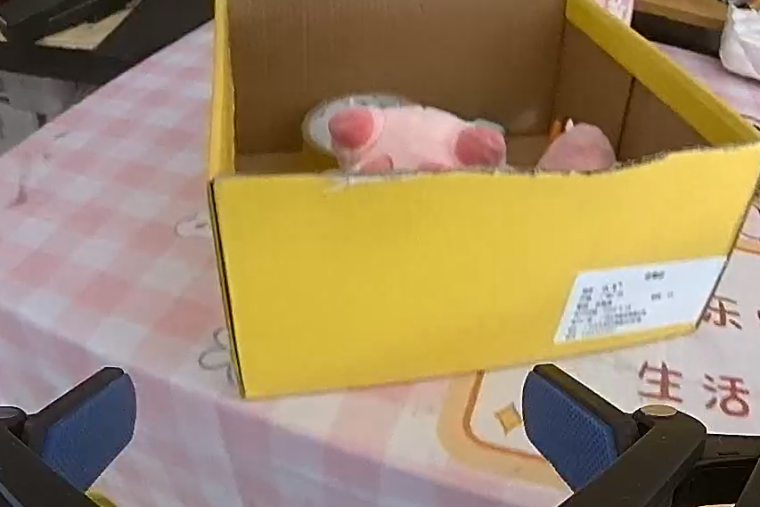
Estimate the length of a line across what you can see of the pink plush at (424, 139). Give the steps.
True span ≈ 8.1 cm
Edge pixels: (330, 139), (503, 139)
Span in pixels = 503 - 330 = 173 px
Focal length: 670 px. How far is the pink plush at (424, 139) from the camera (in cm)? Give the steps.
Depth = focal length * true span / span in pixels = 670 * 8.1 / 173 = 31.4 cm
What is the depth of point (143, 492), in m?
0.368
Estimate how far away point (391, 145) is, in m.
0.307
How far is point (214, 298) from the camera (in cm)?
33.9
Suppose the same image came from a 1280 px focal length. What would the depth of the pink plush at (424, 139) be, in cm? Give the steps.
Depth = focal length * true span / span in pixels = 1280 * 8.1 / 173 = 59.9 cm
